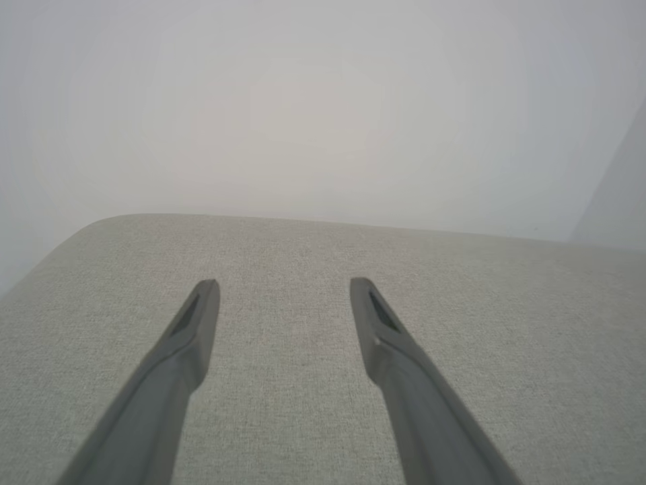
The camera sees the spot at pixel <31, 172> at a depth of 23.5 in.
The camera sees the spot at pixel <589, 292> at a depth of 14.1 in.
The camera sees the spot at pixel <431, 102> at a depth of 24.3 in.
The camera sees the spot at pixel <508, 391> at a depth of 10.0 in.
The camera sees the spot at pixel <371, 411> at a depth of 9.1 in.
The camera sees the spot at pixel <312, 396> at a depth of 9.3 in.
